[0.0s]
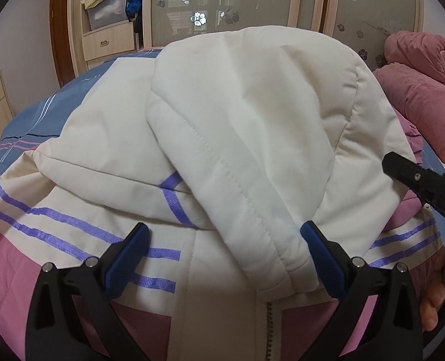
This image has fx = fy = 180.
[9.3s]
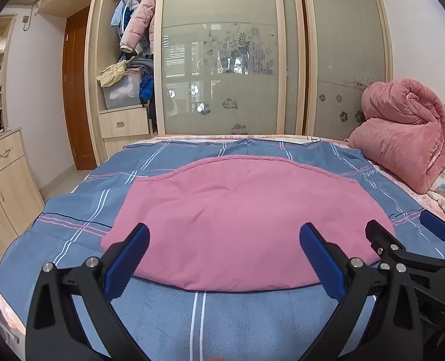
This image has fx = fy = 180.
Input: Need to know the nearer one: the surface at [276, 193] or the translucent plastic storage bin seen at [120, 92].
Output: The surface at [276, 193] sits closer.
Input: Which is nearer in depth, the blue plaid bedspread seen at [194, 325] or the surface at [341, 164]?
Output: It's the blue plaid bedspread seen at [194, 325].
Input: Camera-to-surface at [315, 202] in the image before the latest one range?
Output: I'd estimate 10.4 cm.
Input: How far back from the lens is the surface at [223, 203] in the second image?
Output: It's roughly 33.4 cm from the lens.
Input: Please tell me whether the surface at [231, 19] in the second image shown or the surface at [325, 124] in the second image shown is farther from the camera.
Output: The surface at [325, 124] in the second image shown is further away.
